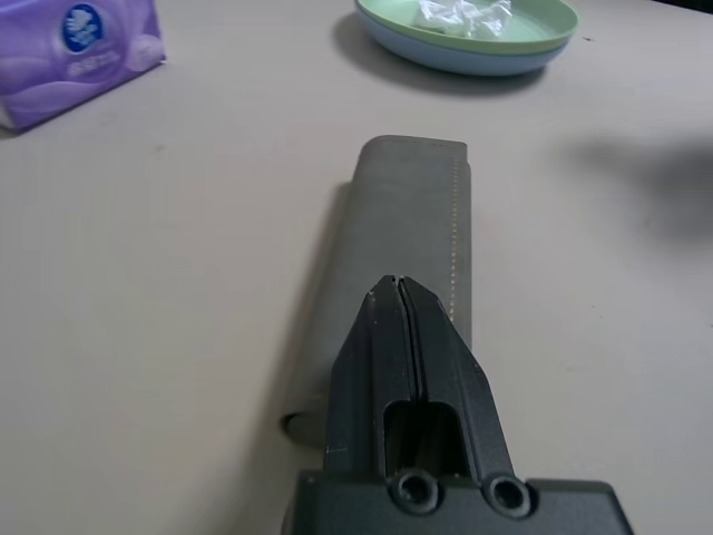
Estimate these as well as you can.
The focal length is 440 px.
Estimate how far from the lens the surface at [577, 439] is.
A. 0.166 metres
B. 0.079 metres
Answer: A
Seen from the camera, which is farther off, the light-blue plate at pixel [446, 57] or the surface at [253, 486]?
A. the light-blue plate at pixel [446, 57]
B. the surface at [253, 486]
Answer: A
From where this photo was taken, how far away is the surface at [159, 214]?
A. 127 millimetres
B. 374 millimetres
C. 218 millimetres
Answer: C
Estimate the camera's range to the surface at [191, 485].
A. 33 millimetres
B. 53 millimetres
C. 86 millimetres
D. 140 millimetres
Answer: D
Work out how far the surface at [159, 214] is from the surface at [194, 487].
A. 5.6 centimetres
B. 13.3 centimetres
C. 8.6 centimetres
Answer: B
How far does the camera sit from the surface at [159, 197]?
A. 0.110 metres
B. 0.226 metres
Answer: B
